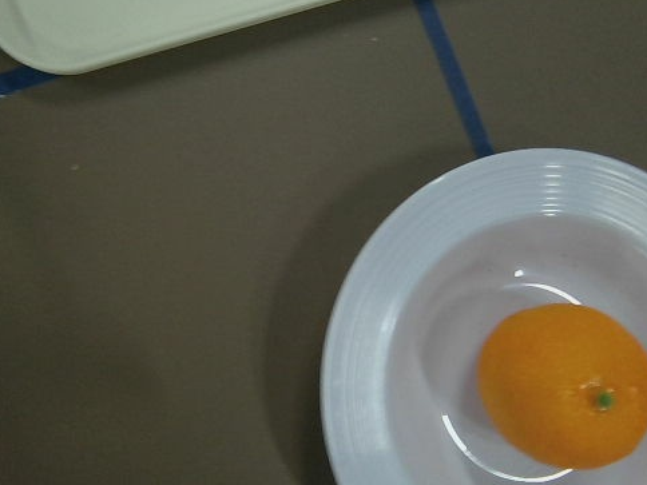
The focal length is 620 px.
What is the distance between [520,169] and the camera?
11.27 inches

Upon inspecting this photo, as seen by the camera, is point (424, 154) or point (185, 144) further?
point (424, 154)

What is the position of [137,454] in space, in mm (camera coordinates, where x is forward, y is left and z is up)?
(279, 85, -97)

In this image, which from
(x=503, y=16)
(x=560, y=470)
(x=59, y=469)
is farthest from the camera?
(x=503, y=16)

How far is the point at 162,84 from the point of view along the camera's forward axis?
292 mm

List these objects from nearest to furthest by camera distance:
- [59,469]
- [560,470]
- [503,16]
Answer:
[59,469] < [560,470] < [503,16]

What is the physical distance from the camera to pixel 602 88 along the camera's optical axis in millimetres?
335

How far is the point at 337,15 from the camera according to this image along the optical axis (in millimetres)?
310

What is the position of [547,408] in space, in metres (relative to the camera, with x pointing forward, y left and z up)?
(0.268, -0.095, -0.070)

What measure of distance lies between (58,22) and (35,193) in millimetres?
80

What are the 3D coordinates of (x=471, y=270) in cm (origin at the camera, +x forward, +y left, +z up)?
(29.5, -6.9, -1.3)

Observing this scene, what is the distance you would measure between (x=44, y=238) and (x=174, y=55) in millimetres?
105

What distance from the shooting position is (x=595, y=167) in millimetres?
294

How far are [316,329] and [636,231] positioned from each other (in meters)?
0.158

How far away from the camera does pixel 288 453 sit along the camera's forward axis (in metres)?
0.291

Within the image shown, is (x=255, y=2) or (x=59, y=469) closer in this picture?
(x=59, y=469)

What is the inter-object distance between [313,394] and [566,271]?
137mm

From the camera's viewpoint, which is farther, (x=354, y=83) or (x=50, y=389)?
(x=354, y=83)

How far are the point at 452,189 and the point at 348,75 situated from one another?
0.080 m

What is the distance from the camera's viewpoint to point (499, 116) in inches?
12.73

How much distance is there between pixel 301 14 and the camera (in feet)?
1.006

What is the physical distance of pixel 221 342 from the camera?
0.289 meters

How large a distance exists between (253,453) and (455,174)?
0.519 ft
